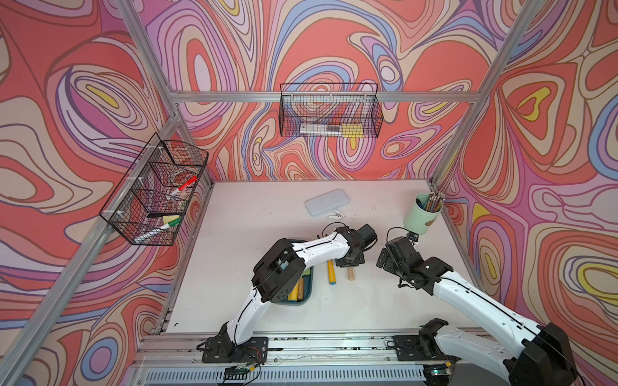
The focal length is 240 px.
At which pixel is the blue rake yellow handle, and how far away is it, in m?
(332, 280), 0.877 m
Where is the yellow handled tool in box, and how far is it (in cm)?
(294, 296), 81.7 cm
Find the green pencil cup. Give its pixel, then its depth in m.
(419, 220), 0.947 m
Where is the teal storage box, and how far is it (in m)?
(307, 284), 0.880 m
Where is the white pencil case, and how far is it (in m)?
(323, 203), 1.124 m
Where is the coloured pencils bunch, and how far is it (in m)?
(434, 203), 0.925 m
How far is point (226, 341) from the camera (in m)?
0.659
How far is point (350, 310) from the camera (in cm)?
83.2
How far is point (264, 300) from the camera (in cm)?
54.6
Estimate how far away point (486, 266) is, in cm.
90.4
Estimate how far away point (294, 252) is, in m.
0.551
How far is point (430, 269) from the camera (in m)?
0.572
